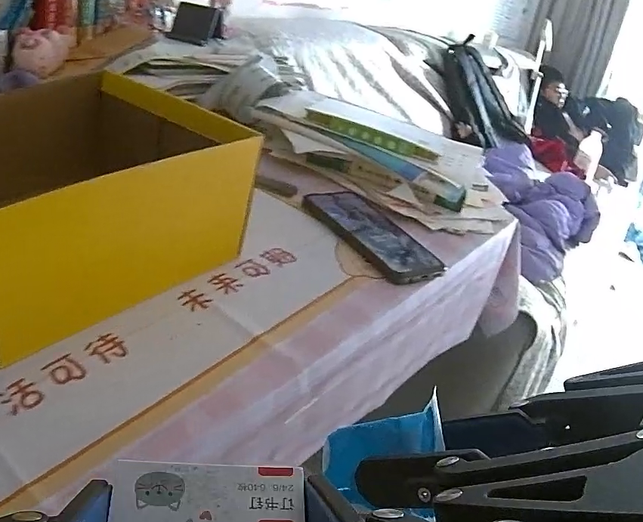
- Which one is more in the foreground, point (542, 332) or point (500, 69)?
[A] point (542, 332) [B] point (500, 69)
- [A]
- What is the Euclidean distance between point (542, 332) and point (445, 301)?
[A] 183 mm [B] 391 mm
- [B]
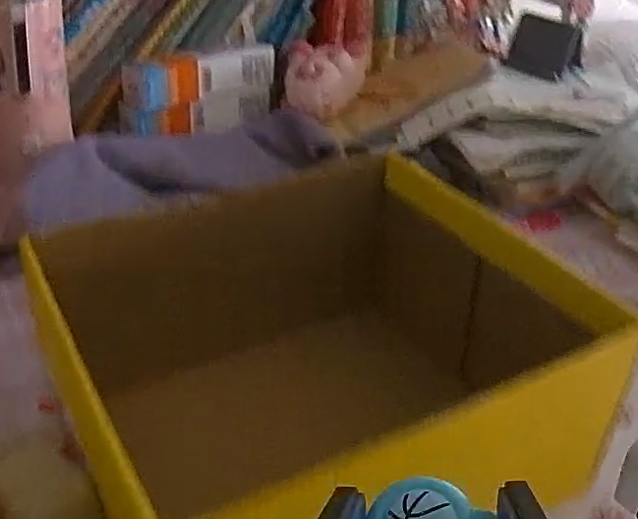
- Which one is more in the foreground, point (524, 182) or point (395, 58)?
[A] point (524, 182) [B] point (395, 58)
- [A]
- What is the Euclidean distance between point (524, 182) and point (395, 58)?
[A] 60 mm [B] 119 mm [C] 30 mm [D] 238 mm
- [D]
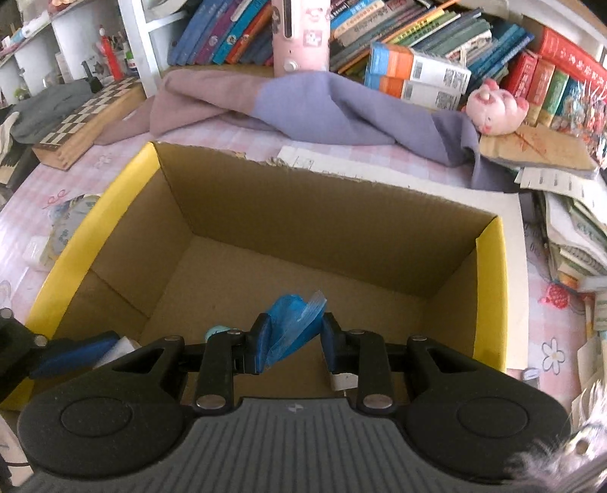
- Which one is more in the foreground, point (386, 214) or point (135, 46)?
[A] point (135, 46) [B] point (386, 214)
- [B]
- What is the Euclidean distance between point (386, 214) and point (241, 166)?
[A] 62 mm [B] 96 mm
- [B]
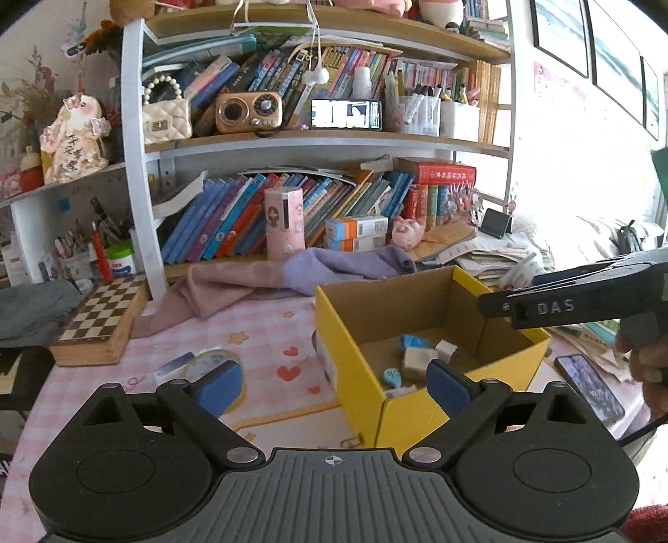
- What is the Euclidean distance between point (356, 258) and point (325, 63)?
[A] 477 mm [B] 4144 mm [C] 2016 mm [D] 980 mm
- [A]
